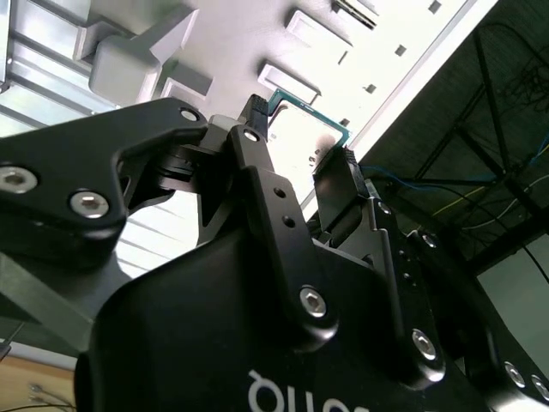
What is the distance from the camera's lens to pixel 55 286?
6.3 cm

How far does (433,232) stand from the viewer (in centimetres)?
148.0

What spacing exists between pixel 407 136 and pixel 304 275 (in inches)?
50.81

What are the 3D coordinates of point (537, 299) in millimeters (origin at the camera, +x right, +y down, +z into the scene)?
(846, 304, 1073)

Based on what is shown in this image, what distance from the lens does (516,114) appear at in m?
1.194

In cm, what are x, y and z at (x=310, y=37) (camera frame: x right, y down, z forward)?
(3.1, -13.7, 27.7)

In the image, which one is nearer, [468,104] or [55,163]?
[55,163]

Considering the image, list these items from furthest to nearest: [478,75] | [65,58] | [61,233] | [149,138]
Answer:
[478,75]
[65,58]
[149,138]
[61,233]

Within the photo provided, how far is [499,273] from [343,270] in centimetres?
136.0

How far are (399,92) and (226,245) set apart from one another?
0.296 m

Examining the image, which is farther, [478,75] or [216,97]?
[478,75]

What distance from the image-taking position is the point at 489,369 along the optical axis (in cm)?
9.3

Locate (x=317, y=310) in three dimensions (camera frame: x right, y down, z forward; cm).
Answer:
(0.9, 2.1, 6.9)

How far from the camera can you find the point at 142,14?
10.79 inches

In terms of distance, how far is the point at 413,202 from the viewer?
4.611ft

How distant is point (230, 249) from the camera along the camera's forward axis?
0.264 feet

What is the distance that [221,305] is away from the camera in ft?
0.223

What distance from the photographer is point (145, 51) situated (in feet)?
0.568

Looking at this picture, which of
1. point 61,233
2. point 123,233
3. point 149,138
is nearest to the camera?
point 61,233

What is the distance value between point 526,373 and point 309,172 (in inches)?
4.44

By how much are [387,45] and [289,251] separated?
28.2 centimetres

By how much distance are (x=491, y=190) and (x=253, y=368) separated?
1590 mm

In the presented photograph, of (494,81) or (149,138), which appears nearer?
(149,138)
